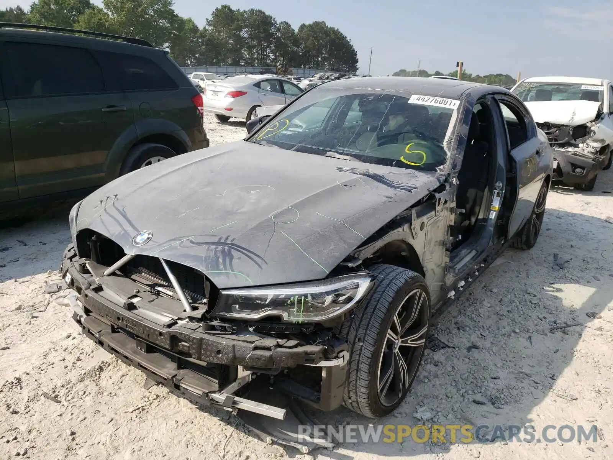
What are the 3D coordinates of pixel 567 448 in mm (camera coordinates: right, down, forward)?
(1352, 1134, 2357)

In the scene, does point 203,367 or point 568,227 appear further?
point 568,227

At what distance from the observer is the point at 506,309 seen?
3.74 m

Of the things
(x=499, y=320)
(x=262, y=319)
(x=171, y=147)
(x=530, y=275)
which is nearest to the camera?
(x=262, y=319)

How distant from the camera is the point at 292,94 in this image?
14.2 m

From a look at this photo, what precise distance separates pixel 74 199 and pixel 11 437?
3.82m

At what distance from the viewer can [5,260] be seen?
164 inches

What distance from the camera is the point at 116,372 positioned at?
2.74 m

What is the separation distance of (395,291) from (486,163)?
209cm

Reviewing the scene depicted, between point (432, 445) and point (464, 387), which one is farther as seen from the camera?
point (464, 387)

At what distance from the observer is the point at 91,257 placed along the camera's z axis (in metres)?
2.62

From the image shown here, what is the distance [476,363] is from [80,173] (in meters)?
4.20

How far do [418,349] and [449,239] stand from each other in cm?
72

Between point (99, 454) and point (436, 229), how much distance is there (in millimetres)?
2149

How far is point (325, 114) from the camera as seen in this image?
11.8ft

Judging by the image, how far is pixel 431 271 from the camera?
2770 mm

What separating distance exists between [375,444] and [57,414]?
168 cm

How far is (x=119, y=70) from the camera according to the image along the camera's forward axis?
203 inches

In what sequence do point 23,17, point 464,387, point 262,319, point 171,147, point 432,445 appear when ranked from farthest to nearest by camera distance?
point 23,17 → point 171,147 → point 464,387 → point 432,445 → point 262,319

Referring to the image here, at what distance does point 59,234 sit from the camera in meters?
4.80

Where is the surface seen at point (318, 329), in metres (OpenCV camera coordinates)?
(0.05, 0.43, 1.98)

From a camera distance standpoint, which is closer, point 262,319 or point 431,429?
point 262,319

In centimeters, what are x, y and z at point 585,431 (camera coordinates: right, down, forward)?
(152, 110, 248)
